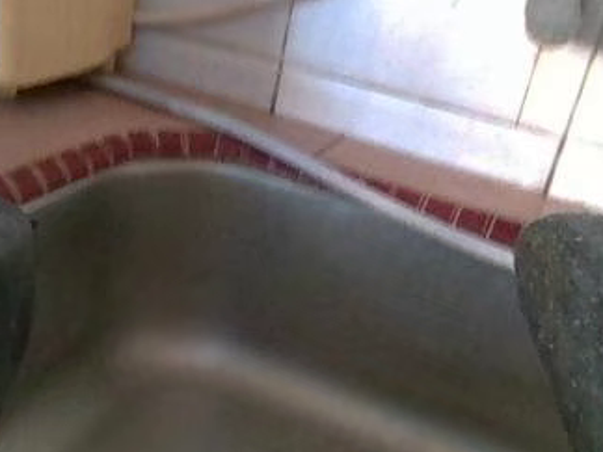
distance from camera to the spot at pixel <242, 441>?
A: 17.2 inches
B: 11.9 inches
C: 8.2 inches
A
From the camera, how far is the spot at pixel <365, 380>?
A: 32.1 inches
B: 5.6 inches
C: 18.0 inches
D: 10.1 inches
C
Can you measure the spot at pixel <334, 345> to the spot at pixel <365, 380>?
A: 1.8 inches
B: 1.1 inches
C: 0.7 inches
B
